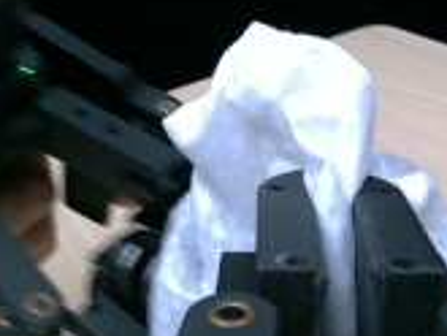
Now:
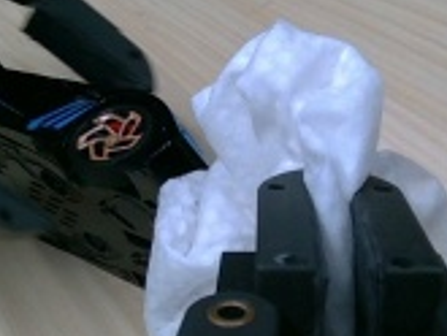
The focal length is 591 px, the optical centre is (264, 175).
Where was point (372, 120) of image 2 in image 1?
moved
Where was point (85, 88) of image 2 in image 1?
moved
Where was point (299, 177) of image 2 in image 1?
moved
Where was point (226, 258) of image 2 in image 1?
on the gripper
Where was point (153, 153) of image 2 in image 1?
moved
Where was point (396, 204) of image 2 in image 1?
on the gripper
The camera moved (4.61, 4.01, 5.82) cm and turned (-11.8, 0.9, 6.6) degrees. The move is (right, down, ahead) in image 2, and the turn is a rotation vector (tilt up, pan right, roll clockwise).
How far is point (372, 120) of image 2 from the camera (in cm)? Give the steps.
Same point in image 1: it moved, so can't triangulate
Depth by eye ≈ 10.3 cm
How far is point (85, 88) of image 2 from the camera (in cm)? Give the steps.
Same point in image 1: it moved, so can't triangulate
Depth by eye ≈ 14.7 cm
